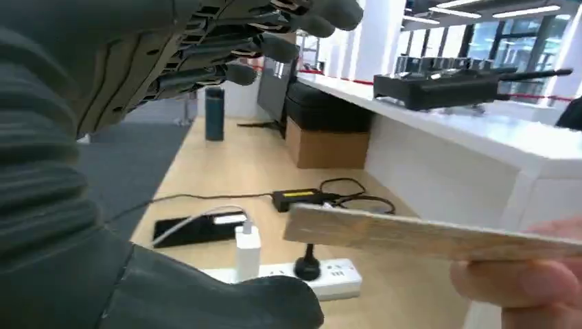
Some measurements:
**Question:** How far does the camera sit from the spot at [313, 268]? Round it.
**Answer:** 42 centimeters

**Question:** Could you work out the distance between the spot at [309, 276] and the spot at [184, 256]? Round it.
**Answer:** 22 centimeters

**Question:** How much more distant from the viewpoint is the spot at [184, 256] than the spot at [309, 276]? Round it.
**Answer:** 7 centimeters

